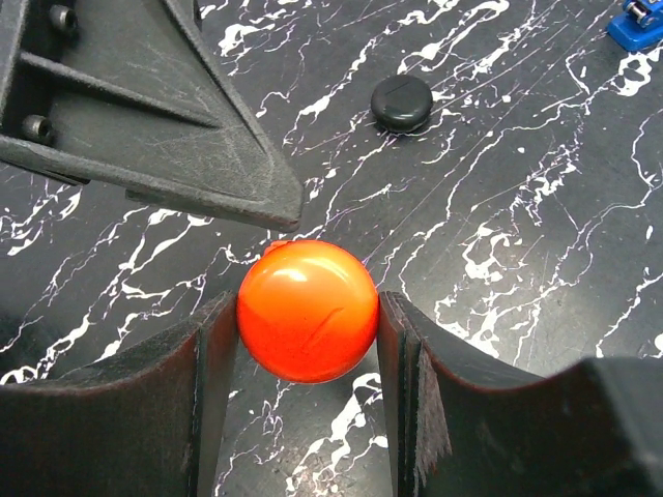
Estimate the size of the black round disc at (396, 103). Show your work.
True size: about 4.7 cm
Edge pixels: (371, 103), (432, 103)
Size in the image = 432 - 371 = 61 px
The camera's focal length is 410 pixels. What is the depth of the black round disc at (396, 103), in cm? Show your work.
Distance = focal length * true size / size in the image = 410 * 4.7 / 61 = 31.6 cm
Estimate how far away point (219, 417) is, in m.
0.117
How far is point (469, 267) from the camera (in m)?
0.285
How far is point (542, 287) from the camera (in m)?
0.273
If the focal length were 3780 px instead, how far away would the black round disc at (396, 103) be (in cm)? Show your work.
Distance = focal length * true size / size in the image = 3780 * 4.7 / 61 = 291.2 cm
